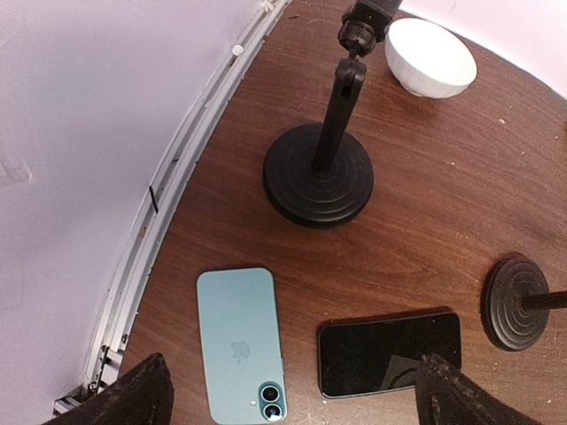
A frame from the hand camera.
Question for the scene: gripper goes 180 millimeters ahead in its facing direction — is the black phone at x=368, y=356 still beyond it?
No.
Forward distance along the gripper's pointing direction, fingertips to the black stand at x=516, y=303? Tell me briefly.
136 millimeters forward.
Must the end effector translate rightward to align with the smooth round white bowl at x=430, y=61?
Yes.
how far left-right is the matte teal phone at x=243, y=362 relative to the hand
Reply in plain English.
For the matte teal phone at x=243, y=362: 45 millimeters to the left.
How much approach distance remains between the fingertips and the matte teal phone at x=243, y=362? Tell me briefly.
106 millimeters or so.
Along the gripper's pointing direction, how far is the fingertip plane from the smooth round white bowl? Tell me briefly.
Roughly 315 millimeters.
quick check: the black phone at x=368, y=356 left or right of the tool tip
Tell me briefly.
Right!
up or down in the cam view to aim at the smooth round white bowl
Answer in a sentence.
I'd say up.
